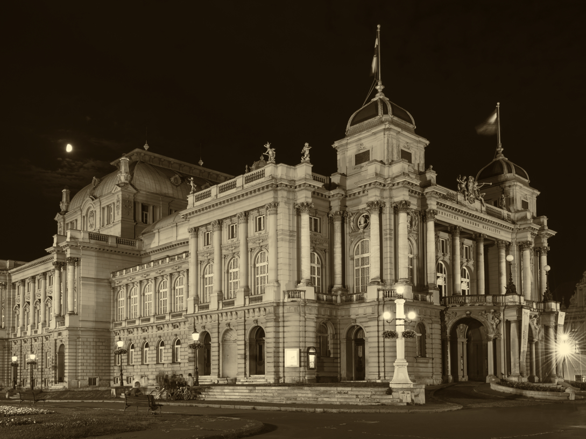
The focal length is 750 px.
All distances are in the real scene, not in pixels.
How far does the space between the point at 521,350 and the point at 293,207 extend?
21.2 metres

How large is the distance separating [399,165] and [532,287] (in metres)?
23.6

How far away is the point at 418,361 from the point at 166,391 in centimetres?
1896

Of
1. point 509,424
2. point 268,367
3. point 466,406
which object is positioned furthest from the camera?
point 268,367

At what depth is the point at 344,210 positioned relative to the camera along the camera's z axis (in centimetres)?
6149

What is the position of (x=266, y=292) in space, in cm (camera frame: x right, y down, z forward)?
(-205, 563, 5790)

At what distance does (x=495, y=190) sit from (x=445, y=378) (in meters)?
23.9

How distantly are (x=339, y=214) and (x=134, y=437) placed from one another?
40.3 metres

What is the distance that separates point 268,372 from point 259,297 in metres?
5.94

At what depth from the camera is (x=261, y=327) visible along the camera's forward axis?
198 ft

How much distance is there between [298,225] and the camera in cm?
5932

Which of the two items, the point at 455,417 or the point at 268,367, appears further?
the point at 268,367

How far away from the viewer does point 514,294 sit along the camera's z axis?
2328 inches

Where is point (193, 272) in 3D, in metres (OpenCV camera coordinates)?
(-8.91, 4.75, 67.15)

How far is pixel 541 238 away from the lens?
7476 centimetres

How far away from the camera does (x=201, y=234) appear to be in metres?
67.7

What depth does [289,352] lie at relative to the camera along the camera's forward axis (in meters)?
55.9

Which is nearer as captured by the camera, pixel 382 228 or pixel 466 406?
pixel 466 406

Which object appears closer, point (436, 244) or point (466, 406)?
point (466, 406)

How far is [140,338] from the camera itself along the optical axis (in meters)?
77.7

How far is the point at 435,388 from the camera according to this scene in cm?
5241

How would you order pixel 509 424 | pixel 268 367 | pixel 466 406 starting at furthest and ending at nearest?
pixel 268 367 → pixel 466 406 → pixel 509 424

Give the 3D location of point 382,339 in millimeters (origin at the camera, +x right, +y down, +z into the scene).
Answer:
(6641, 8910, 55263)
